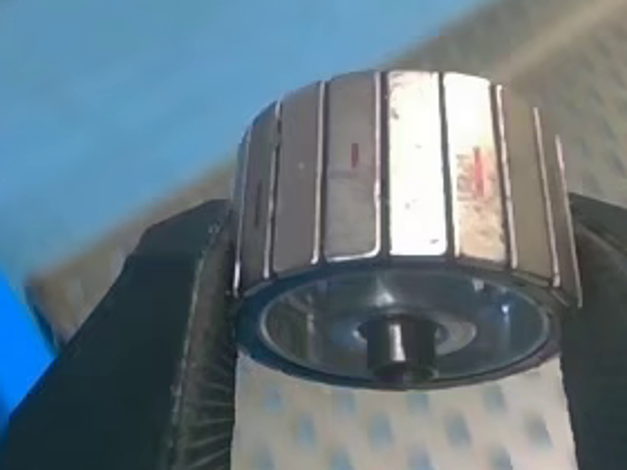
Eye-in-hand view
Prompt: checking depth order, the spot at 339,363 or the metal roller near 399,222 nearer the camera? It may not be in the frame, in which case answer "none".
Response: the metal roller near 399,222

Prompt: between the spot at 303,242 and the spot at 52,124 which is further from camera
Response: the spot at 52,124

